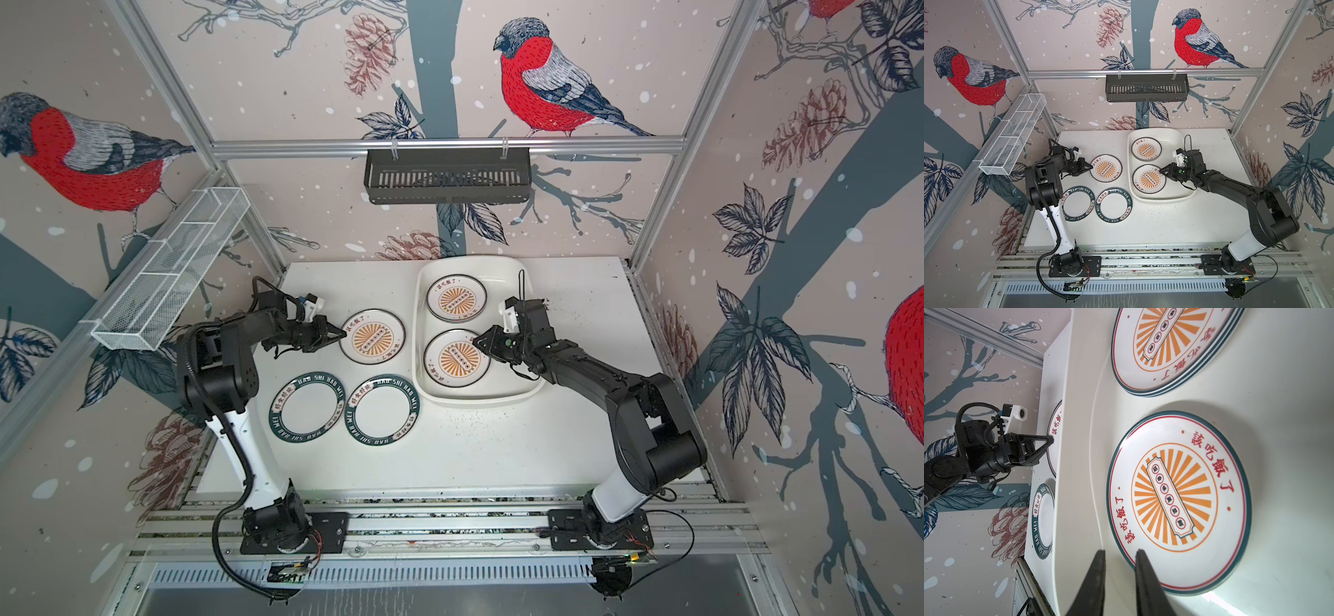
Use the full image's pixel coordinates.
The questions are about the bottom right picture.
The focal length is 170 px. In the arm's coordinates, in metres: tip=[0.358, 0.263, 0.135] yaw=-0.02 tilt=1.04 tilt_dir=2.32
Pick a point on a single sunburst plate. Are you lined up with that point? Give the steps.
Single sunburst plate: at (1178, 502)
Going straight down, the gripper lands at: (1204, 532)
Error right in the image ≈ -0.025 m
Error up in the image ≈ 0.026 m
Image right, in the arm's axes = (cos(yaw), sin(yaw)) = (cos(-0.02), sin(-0.02)) = (1.000, -0.020)
Image up, in the arm's axes = (-sin(yaw), cos(yaw)) = (0.020, 1.000)
Move = error right × image right + error up × image up = -0.025 × (1.000, -0.020) + 0.026 × (0.020, 1.000) = (-0.024, 0.026) m
New position = tip + move = (0.358, 0.263) + (-0.024, 0.026) = (0.334, 0.289) m
Distance to move = √((-0.024)² + 0.026²) = 0.035 m
Lined up (within 0.02 m)? 0.035 ≥ 0.02, so no
